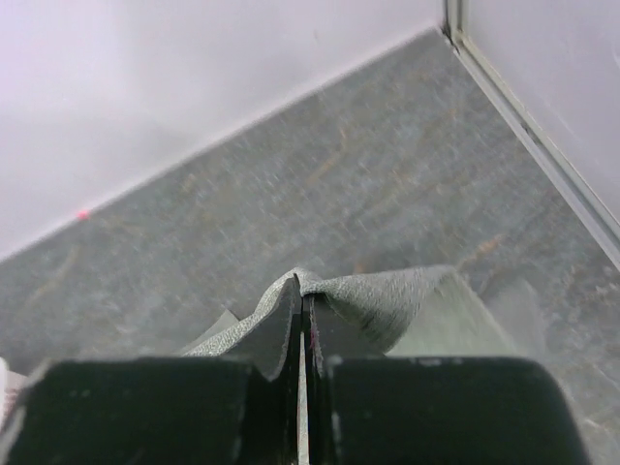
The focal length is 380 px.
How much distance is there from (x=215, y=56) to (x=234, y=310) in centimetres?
38.2

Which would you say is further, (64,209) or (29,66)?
(64,209)

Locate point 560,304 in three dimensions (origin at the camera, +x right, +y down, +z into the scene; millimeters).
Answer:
(284, 80, 422)

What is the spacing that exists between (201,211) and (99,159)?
209mm

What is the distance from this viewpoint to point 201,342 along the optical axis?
559 millimetres

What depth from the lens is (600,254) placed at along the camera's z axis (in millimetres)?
425

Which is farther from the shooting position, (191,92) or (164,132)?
(164,132)

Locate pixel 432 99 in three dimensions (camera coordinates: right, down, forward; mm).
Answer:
(189, -204, 572)

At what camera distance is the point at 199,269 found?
607 mm

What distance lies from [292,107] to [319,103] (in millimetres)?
50

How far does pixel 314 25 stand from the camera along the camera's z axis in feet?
1.88

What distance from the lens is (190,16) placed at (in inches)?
20.03

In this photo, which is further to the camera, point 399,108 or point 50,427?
point 399,108

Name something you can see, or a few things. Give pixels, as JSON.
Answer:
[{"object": "cloth", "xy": [387, 292]}]

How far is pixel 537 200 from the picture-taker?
0.47 metres

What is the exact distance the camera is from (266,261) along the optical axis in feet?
1.87

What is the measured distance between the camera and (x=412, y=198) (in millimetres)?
527

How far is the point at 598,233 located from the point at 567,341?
0.13m
